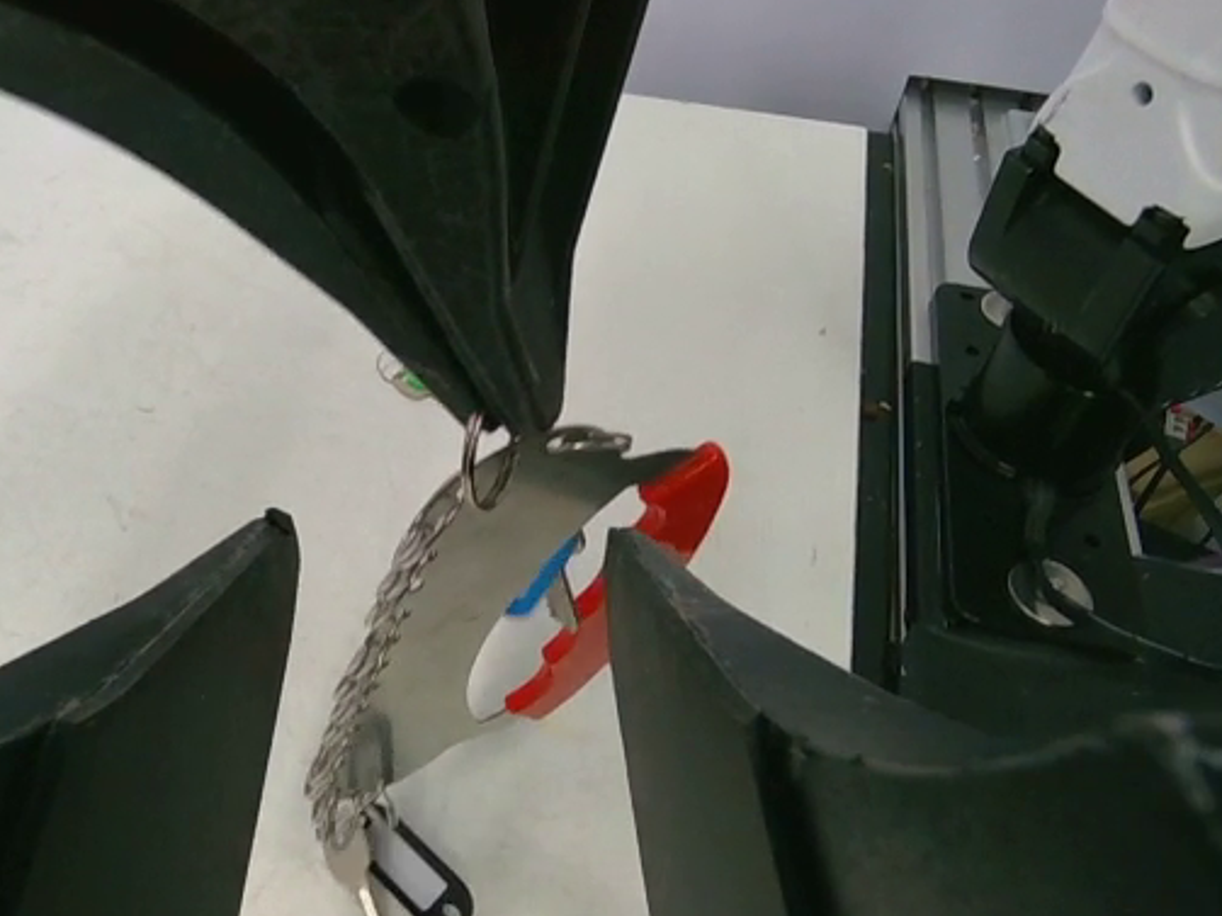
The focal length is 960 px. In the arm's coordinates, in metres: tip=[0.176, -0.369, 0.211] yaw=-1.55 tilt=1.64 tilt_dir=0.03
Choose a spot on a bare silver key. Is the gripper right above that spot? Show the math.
Bare silver key: at (348, 861)
Spot straight below the gripper: (444, 543)
Error right in the image ≈ -0.035 m
Error up in the image ≈ 0.015 m, ignoring height (the point only appears below the landing spot because of the viewpoint)
Image right, in the arm's axes = (cos(yaw), sin(yaw)) = (cos(-1.55), sin(-1.55)) = (0.021, -1.000)
Image up, in the arm's axes = (-sin(yaw), cos(yaw)) = (1.000, 0.021)
Move = error right * image right + error up * image up = -0.035 * (0.021, -1.000) + 0.015 * (1.000, 0.021) = (0.014, 0.035) m
Goal = tip + move = (0.176, -0.369) + (0.014, 0.035) = (0.190, -0.334) m
Length of the move = sqrt(0.014^2 + 0.035^2) = 0.038 m
Lined up (within 0.02 m)? 0.038 >= 0.02, so no
